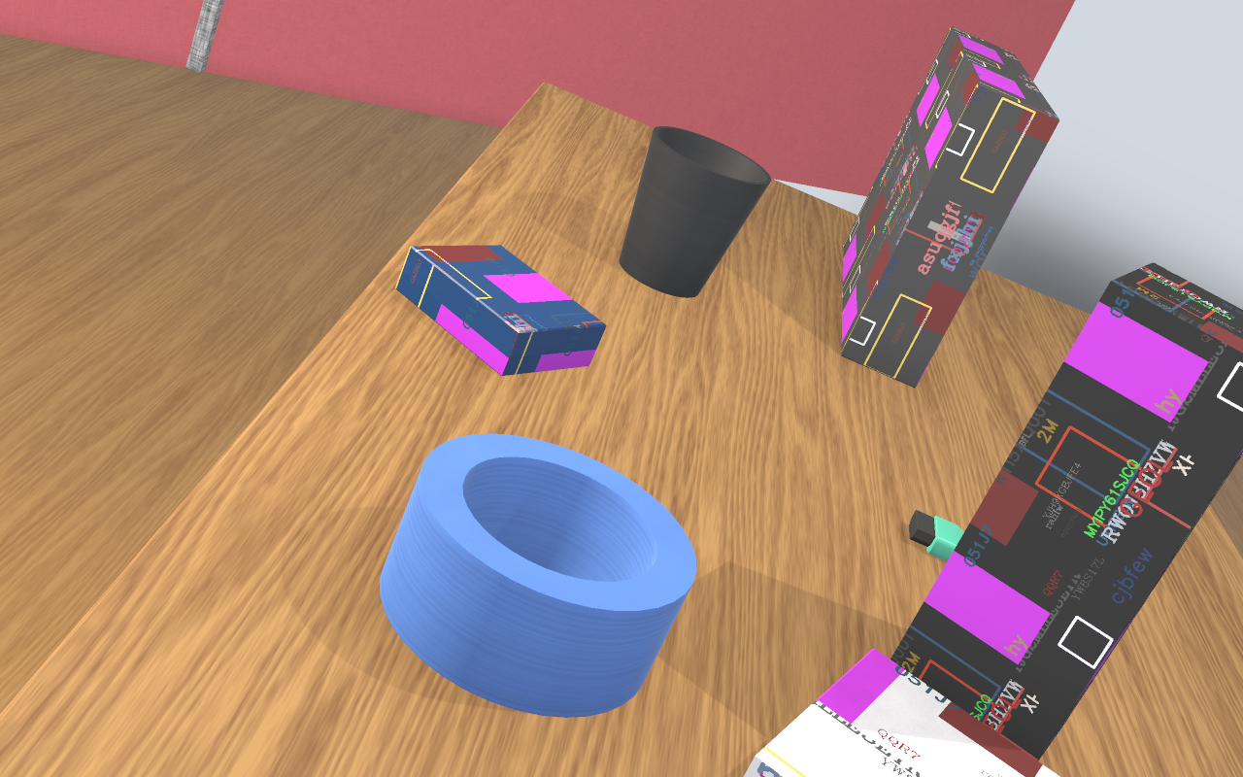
Which is closer: the plug at x=934, y=534, the box at x=939, y=204? Use a full sentence. -> Of the plug at x=934, y=534 and the box at x=939, y=204, the one in front from the camera's view is the plug.
Which object lies further away from the lens, pixel x=1031, y=529 or pixel x=904, y=333? Use a full sentence. -> As for pixel x=1031, y=529 and pixel x=904, y=333, the farther away is pixel x=904, y=333.
I need the actual distance from the plug at x=934, y=534 to the cup at x=688, y=210, not the on-screen one. [centimetres] Use a full sentence. -> The plug at x=934, y=534 and the cup at x=688, y=210 sit about 27.2 centimeters from each other.
For this image, is the cup at x=688, y=210 less than 50 centimeters away from the camera? (yes/no) -> no
What's the camera's distance to pixel x=424, y=540, in centimetres? Use a full sentence. -> In camera coordinates, pixel x=424, y=540 has a depth of 49.2 centimeters.
Which is closer to the camera if you compare pixel x=953, y=654 and pixel x=830, y=101? Use a full sentence. -> Pixel x=953, y=654 and pixel x=830, y=101 differ in depth, and the closer of them is pixel x=953, y=654.
whether pixel x=926, y=541 is farther from the viewer than pixel x=901, y=316
(yes/no) -> no
